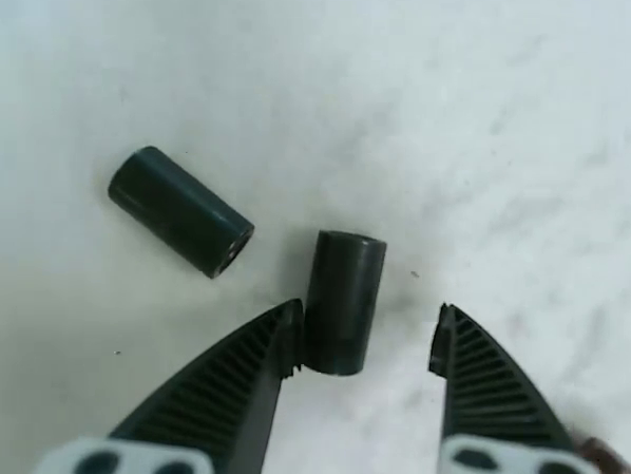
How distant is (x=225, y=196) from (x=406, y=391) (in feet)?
0.244

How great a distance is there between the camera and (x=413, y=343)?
0.133m

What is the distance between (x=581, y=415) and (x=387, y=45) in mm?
115

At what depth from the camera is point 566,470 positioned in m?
0.071

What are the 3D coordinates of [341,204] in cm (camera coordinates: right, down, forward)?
(0.7, -0.9, 13.0)

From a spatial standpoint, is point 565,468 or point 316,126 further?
point 316,126

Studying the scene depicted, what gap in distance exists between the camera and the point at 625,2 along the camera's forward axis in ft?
0.399

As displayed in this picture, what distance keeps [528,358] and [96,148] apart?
13.2 cm

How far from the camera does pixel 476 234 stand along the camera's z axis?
129 millimetres

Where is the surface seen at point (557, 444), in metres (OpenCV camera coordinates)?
(0.040, 0.035, 0.078)

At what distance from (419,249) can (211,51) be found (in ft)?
0.253

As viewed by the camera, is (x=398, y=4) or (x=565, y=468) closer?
(x=565, y=468)

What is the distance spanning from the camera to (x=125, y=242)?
0.439 feet

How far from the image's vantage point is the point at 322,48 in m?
0.127

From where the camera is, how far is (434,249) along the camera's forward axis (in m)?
0.130

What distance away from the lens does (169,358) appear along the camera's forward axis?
13.6 cm

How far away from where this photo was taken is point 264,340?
114 millimetres

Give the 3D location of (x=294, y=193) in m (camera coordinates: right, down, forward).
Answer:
(-0.006, -0.012, 0.130)

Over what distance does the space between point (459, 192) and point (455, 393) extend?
57 mm

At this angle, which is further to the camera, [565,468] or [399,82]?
[399,82]

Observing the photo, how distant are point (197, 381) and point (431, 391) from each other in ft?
0.223
